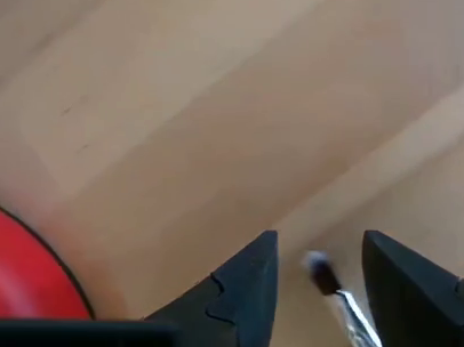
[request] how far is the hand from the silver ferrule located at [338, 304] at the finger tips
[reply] 0.7 in
